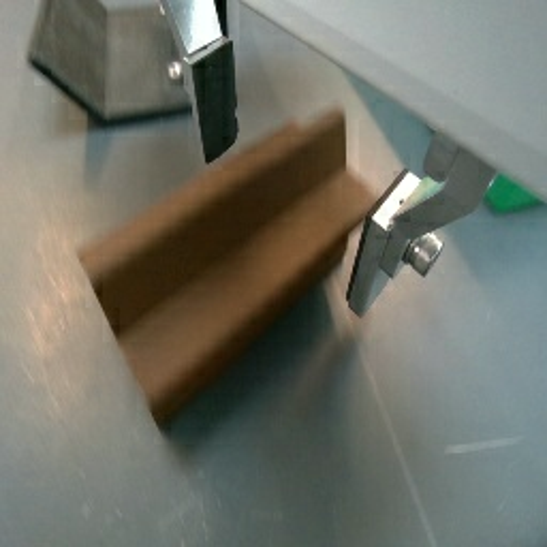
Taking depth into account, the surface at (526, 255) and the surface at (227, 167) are 0.16 metres apart.
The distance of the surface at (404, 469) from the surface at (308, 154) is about 0.09 metres.
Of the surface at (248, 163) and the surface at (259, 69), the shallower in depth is the surface at (248, 163).
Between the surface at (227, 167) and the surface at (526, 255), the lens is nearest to the surface at (227, 167).
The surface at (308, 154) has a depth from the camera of 0.12 metres.
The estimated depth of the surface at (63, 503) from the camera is 0.11 metres.
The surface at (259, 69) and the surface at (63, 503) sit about 0.23 metres from each other.
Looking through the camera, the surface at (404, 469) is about 0.12 metres away.
